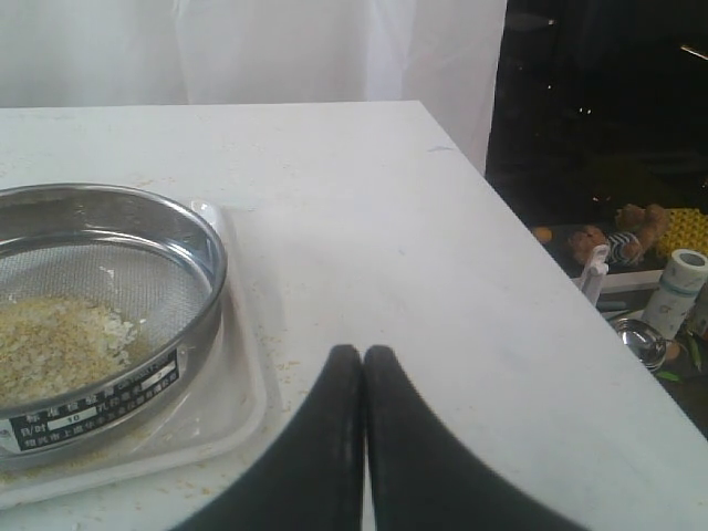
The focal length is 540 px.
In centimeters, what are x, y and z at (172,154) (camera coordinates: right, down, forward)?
(-18.7, -9.2, 56.7)

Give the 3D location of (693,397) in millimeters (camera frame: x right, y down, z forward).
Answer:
(755, 343, 1221)

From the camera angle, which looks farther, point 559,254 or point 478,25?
point 559,254

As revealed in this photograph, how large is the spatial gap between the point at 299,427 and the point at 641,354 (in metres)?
1.378

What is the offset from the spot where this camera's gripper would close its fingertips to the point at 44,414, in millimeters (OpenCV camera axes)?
(-136, 41, 120)

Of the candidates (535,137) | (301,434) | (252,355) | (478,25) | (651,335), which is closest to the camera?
(301,434)

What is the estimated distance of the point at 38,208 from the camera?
408 millimetres

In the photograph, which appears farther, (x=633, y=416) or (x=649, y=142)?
(x=649, y=142)

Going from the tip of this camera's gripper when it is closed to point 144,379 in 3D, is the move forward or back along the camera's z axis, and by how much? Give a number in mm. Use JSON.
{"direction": "forward", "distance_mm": 153}

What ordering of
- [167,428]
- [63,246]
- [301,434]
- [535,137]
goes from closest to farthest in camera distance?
[301,434] < [167,428] < [63,246] < [535,137]

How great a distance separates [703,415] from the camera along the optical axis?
118.0 cm

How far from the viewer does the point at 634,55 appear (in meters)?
1.988

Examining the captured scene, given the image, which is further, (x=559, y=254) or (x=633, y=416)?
(x=559, y=254)

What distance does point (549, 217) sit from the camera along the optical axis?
1.612 metres

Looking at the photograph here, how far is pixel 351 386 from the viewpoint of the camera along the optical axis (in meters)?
0.096

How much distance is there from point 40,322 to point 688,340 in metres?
1.473

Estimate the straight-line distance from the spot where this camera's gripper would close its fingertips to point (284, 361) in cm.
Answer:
23.3

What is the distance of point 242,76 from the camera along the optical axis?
702 mm

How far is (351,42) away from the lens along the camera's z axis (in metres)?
0.705

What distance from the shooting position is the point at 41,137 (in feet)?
1.915

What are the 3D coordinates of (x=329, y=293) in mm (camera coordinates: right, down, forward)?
(-17, 37, 399)

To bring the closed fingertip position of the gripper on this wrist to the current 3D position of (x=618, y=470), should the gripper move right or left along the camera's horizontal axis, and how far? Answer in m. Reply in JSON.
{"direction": "right", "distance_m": 0.140}

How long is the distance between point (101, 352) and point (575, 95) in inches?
80.78

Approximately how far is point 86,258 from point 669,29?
218.3 cm

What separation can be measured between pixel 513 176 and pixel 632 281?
550 millimetres

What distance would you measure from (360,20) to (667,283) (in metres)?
0.991

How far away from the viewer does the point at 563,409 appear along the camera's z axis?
1.060 feet
